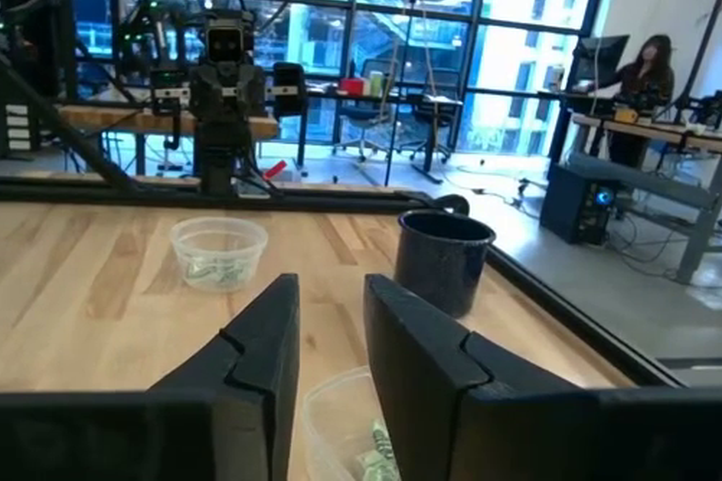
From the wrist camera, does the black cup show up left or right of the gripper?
right

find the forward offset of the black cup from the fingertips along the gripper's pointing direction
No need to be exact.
approx. 32 cm

